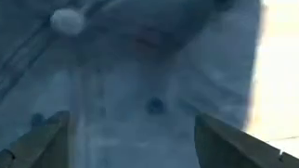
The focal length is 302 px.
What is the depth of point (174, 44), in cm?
15.3
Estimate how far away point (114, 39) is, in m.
0.154
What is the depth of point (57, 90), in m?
0.157
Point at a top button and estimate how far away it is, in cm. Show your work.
Position in the image: (67, 20)
Edges: (53, 14), (83, 29)
Size in the image = √((83 − 53)² + (29 − 14)²) = 34 px
True size ≈ 1.7 cm
Distance = focal length × true size ÷ size in the image = 302 × 1.7 ÷ 34 = 15.1 cm
